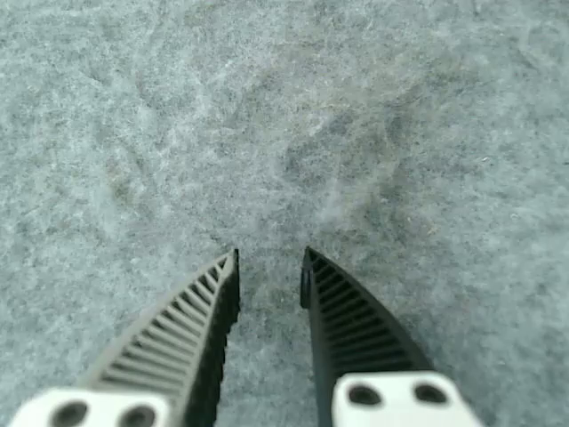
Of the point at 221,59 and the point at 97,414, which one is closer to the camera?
the point at 97,414

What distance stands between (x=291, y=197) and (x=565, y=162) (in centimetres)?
10.3

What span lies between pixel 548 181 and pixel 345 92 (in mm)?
82

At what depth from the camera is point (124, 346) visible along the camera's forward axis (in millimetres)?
90

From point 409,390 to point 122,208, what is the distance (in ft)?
0.388

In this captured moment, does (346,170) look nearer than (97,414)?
No

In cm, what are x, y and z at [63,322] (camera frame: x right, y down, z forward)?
(-7.8, 3.7, 14.3)

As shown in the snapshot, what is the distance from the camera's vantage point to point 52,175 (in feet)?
0.509

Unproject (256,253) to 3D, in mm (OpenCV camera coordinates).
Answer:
(-10, 13, 145)

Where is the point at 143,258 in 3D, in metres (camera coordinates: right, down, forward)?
(-0.051, 0.015, 0.146)

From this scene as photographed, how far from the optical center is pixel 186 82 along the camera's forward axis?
0.162m

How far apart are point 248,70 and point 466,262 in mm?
110

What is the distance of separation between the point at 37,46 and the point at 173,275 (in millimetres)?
115

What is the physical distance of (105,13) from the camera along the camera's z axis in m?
0.171

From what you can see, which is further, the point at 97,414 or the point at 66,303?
the point at 66,303

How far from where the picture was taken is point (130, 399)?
0.071 metres

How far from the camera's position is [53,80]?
0.539 ft

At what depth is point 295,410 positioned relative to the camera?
0.439 feet

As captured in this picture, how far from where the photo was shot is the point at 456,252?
14.3cm

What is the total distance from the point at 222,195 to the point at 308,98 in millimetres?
51

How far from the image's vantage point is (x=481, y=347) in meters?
0.136
